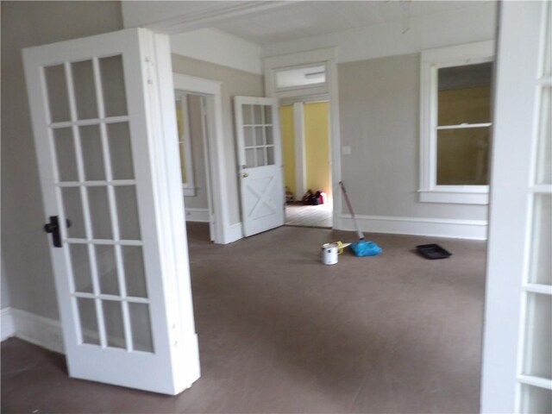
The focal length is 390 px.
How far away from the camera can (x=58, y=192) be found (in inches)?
85.9

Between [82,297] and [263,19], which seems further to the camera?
[263,19]

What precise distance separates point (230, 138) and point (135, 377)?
3.84 meters

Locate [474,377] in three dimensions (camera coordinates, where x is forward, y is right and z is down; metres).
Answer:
(2.21, 1.13, 0.96)

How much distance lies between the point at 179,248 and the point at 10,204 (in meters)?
1.49

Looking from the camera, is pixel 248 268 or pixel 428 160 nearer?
pixel 248 268

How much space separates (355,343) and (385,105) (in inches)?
146

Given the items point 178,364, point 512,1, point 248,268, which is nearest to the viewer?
point 512,1

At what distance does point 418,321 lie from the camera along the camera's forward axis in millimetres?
2930

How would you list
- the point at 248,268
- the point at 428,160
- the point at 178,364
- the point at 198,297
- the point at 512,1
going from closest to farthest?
the point at 512,1 → the point at 178,364 → the point at 198,297 → the point at 248,268 → the point at 428,160

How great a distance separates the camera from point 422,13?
485cm

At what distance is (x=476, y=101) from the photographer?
4.97 m

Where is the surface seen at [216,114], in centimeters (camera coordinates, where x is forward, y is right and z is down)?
(525, -79, -125)

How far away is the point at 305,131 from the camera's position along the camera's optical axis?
30.0ft

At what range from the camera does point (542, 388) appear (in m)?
1.32

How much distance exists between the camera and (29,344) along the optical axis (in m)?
2.82

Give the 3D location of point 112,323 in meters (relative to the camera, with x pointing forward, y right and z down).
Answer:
(2.31, -0.97, 0.69)

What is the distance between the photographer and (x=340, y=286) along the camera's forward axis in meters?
3.69

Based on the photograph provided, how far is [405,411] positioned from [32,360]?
2.36m

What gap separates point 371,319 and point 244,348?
3.30ft

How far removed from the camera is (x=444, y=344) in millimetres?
2584

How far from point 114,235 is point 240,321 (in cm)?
136

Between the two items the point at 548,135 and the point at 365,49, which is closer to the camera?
the point at 548,135
